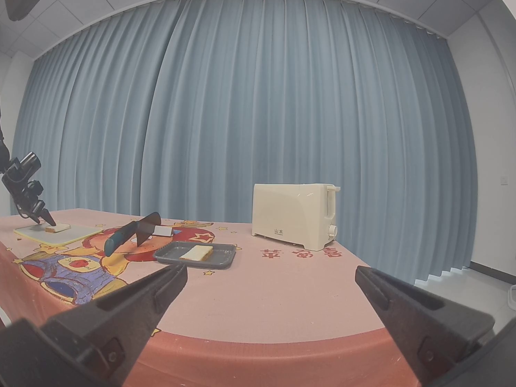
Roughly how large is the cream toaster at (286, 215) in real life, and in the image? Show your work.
True size ≈ 23.9 cm
Opposite edges: (252, 213), (335, 218)
Apparent size = √((335 - 252)² + (218 - 213)²) = 83 px
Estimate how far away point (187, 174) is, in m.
1.23
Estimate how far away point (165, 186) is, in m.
1.18
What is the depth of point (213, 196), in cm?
120.7
